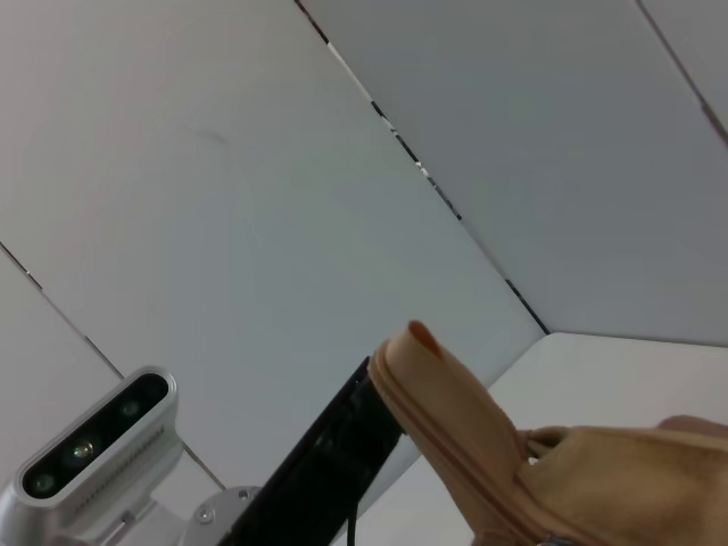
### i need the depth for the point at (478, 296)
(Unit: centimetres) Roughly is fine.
about 86 centimetres

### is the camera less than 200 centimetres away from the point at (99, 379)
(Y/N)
Y

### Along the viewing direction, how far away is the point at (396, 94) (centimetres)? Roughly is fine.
about 77 centimetres

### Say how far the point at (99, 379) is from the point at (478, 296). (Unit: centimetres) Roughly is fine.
about 44 centimetres

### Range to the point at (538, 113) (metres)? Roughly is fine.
about 0.58 metres

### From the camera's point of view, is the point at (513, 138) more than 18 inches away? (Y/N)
Y

